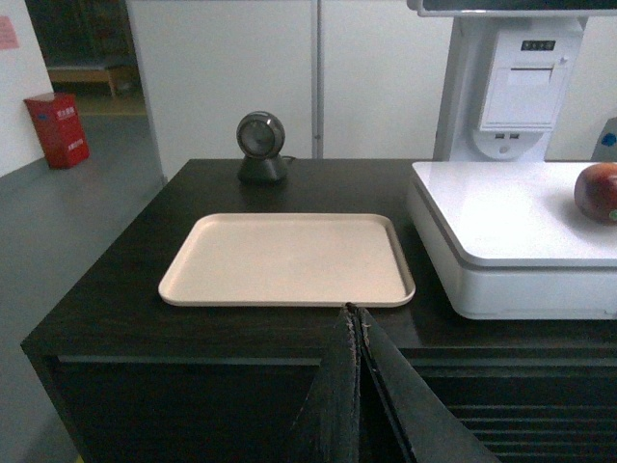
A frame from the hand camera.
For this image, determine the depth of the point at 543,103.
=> Looks like 0.597 m.
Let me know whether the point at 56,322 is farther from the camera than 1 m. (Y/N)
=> N.
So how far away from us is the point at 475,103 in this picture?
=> I'd say 0.618 m.
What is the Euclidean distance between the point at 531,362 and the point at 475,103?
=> Straight line: 0.413 m.
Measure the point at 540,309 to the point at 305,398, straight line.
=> Close to 0.389 m.
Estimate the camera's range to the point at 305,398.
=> Roughly 0.068 m from the viewpoint.
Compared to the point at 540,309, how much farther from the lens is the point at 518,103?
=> 0.212 m more distance.
